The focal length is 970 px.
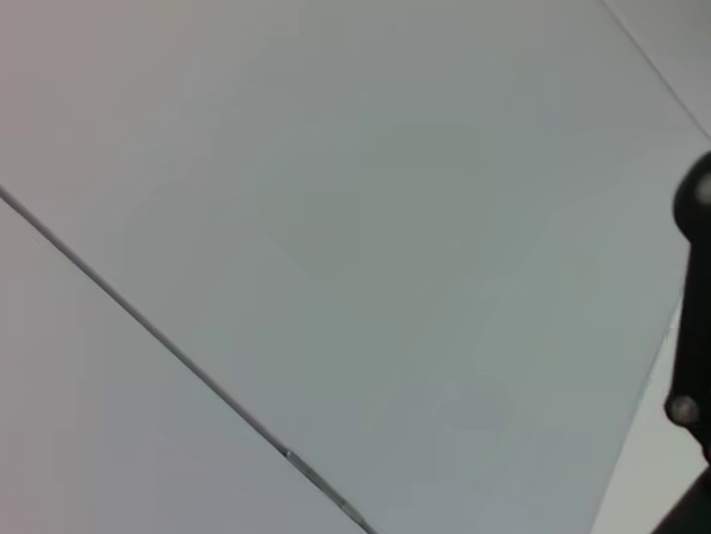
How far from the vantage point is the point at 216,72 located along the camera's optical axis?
42.8cm

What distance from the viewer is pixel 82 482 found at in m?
0.35

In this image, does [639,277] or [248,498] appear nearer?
[248,498]

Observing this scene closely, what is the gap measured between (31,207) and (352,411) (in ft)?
0.51

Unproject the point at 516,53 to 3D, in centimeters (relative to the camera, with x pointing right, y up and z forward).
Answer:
(8.8, 11.7, 54.1)

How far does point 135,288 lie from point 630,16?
0.38 meters

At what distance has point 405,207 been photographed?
18.42 inches

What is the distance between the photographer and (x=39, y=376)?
35.1cm

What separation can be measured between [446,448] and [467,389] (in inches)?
1.27

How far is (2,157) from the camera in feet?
1.20

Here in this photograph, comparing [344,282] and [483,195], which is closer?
[344,282]

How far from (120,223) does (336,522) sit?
0.15m

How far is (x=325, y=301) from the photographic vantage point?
16.85 inches

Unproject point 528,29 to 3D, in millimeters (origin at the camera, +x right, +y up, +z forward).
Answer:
(96, 132, 551)

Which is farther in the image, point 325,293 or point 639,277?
point 639,277

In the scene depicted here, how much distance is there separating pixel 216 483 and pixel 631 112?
1.152 feet

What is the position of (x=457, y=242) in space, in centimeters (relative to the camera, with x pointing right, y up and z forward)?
(5.1, 1.2, 48.2)

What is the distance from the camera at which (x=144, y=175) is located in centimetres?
39.6

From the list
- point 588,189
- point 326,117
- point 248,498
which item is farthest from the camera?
point 588,189

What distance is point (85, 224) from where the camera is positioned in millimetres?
377

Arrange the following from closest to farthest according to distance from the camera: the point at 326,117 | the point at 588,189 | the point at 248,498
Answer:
1. the point at 248,498
2. the point at 326,117
3. the point at 588,189

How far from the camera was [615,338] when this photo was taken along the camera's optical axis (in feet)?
1.76

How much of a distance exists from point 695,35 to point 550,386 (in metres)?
0.28
